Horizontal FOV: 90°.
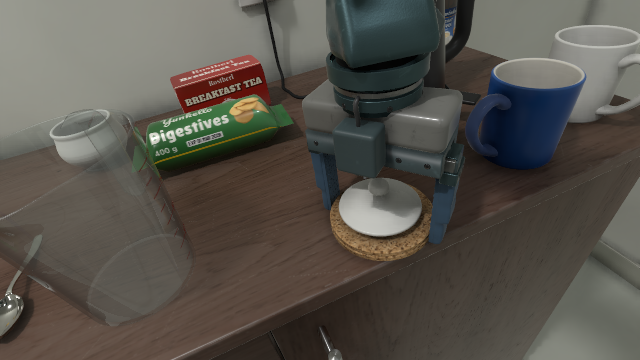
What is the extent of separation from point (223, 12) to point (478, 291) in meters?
0.60

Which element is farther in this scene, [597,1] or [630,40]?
[597,1]

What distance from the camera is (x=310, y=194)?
365 mm

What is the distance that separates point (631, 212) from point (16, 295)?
4.658 feet

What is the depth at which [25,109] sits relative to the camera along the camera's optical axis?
524 mm

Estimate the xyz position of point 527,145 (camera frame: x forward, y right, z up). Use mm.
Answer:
(326, 212, 35)

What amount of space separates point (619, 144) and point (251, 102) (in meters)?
0.44

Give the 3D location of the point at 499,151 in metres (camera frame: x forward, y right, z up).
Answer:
(0.346, 0.194, 0.031)

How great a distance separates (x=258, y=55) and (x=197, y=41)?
11.2 cm

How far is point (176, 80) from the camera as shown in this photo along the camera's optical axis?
49.3 centimetres

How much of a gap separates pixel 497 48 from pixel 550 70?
23.92 inches

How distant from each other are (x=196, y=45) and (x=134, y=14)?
100 mm

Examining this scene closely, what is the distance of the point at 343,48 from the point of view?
185 millimetres

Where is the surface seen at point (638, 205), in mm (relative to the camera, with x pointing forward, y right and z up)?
(961, 957, -77)

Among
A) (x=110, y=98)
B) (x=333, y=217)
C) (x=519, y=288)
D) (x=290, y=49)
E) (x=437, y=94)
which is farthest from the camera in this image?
(x=290, y=49)

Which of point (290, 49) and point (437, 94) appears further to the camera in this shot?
point (290, 49)

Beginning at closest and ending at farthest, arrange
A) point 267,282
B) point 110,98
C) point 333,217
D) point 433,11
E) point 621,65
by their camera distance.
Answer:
point 433,11 < point 267,282 < point 333,217 < point 621,65 < point 110,98

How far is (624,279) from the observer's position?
3.497 feet

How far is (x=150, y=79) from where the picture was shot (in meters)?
0.57

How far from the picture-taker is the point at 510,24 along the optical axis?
822 mm

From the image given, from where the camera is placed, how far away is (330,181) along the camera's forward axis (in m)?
0.31

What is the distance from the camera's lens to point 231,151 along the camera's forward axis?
0.44 metres

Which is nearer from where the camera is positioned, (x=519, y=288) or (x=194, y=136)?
(x=194, y=136)
